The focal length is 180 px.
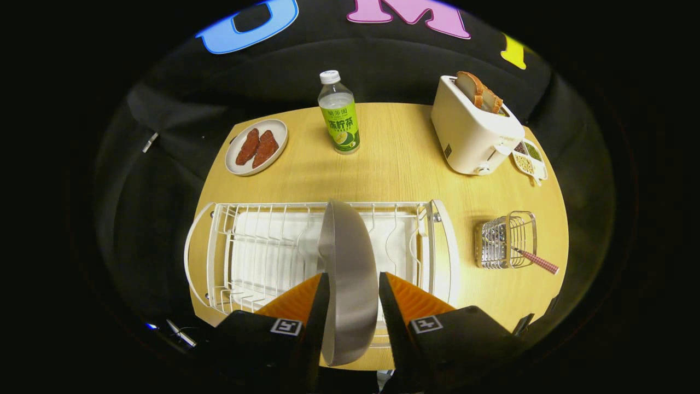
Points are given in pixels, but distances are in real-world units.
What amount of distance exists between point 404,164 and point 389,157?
0.038 metres

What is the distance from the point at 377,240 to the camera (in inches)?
11.90

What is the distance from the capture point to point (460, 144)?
27.1cm

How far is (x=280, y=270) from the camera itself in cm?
30.0

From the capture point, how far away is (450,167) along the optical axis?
0.343 m

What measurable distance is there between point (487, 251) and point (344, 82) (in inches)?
23.66

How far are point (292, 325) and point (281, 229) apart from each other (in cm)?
29.0

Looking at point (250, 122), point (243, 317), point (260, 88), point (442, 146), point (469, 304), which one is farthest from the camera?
point (250, 122)

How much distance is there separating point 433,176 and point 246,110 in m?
0.676

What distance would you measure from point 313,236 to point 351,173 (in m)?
0.165

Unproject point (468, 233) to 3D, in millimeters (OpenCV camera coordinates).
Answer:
(217, 65, 287)

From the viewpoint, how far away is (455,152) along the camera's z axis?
297mm

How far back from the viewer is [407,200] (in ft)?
1.080

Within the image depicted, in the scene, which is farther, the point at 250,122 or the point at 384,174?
the point at 250,122

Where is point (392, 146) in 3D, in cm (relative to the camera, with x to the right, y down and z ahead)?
(8.6, -15.0, 38.0)

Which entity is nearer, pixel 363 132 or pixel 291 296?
pixel 291 296

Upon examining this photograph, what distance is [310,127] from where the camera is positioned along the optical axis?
438mm

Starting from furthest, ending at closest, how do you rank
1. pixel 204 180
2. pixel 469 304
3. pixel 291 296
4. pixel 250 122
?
1. pixel 204 180
2. pixel 250 122
3. pixel 469 304
4. pixel 291 296

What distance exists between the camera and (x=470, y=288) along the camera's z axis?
24.7 centimetres

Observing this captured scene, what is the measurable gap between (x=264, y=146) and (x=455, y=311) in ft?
1.686

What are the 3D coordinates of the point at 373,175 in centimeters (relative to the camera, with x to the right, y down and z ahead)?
(3.7, -6.6, 35.8)

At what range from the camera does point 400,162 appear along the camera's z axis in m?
0.362

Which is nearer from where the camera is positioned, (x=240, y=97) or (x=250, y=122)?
(x=240, y=97)
